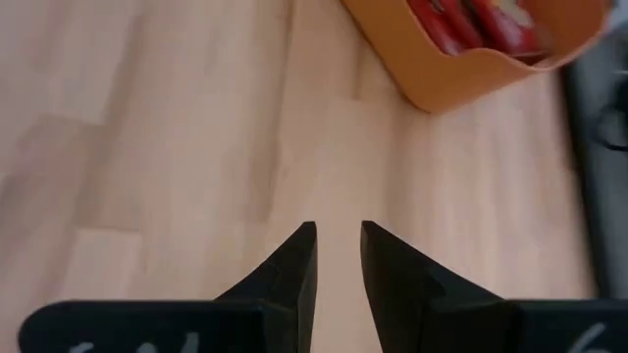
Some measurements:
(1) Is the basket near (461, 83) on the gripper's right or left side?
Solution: Right.
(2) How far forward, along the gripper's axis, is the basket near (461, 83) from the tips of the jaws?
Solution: 20.8 centimetres.
